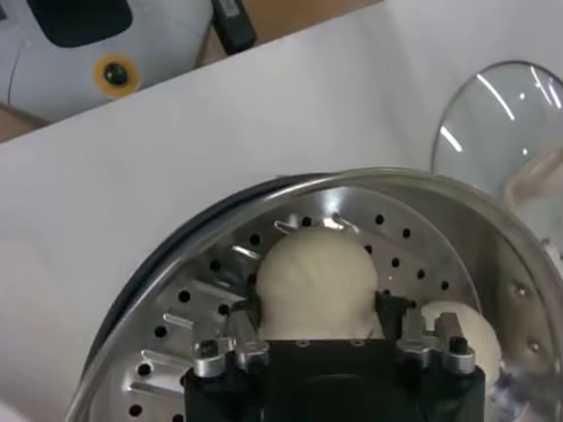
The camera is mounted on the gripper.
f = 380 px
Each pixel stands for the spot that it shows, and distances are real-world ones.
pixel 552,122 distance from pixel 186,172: 49 centimetres
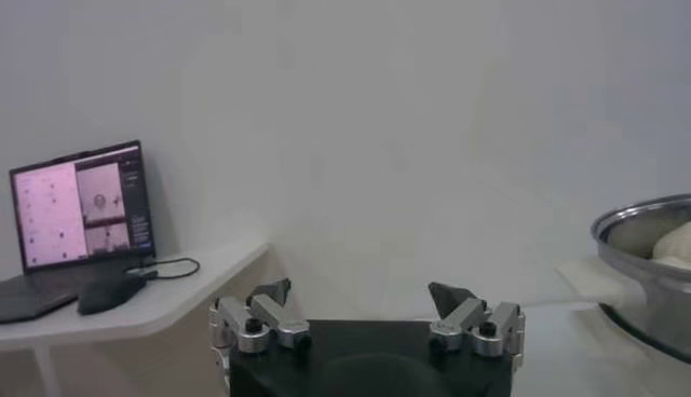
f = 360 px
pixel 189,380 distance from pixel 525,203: 83 centimetres
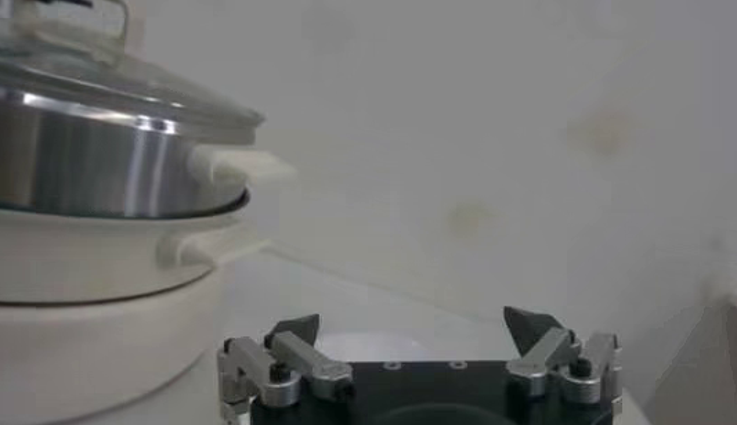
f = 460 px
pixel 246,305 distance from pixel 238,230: 20 centimetres
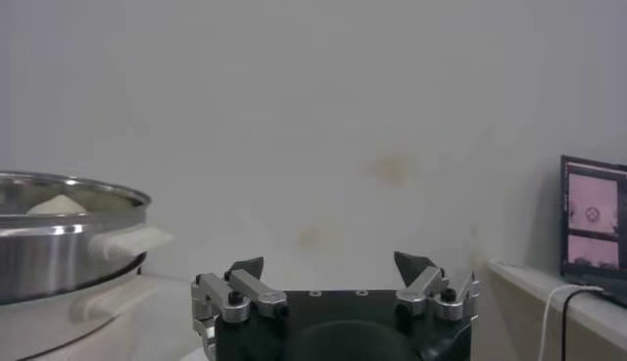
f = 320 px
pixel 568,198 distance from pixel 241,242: 71 centimetres
